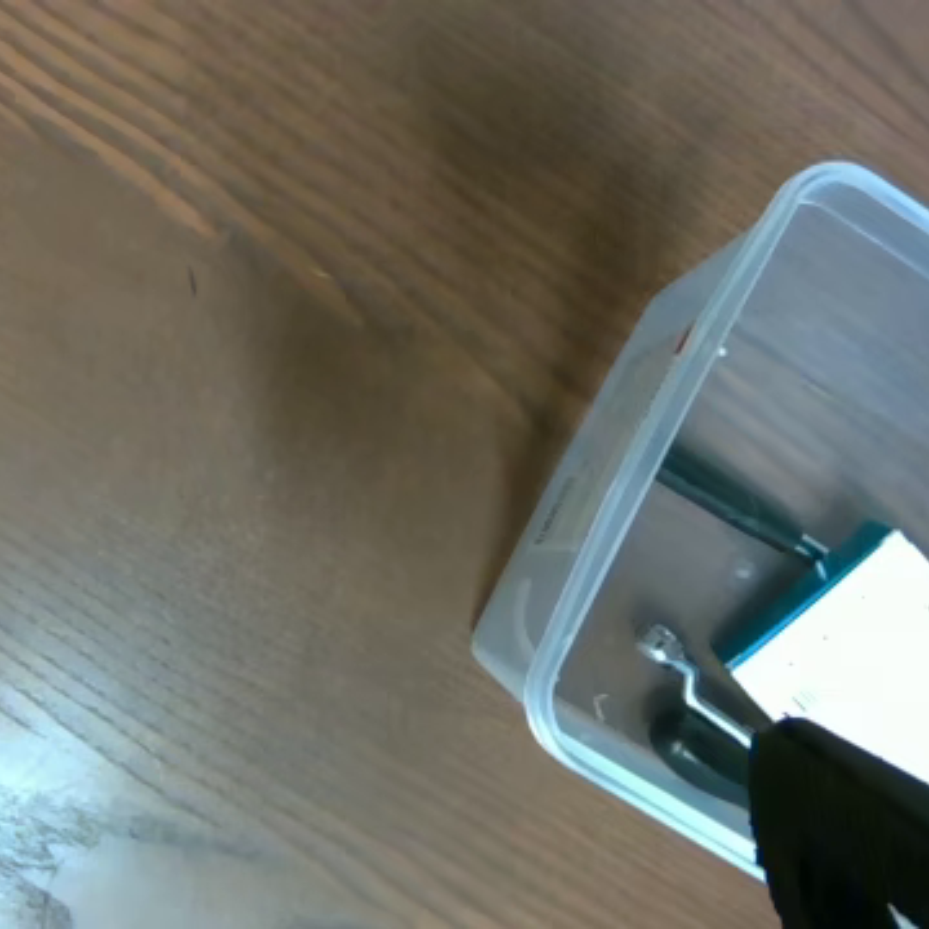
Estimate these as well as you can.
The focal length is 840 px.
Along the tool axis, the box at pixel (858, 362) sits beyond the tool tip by 10.1 in.
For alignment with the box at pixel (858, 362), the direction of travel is right.
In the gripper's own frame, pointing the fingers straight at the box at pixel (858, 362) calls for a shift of 8.2 in right and 1.6 in down.
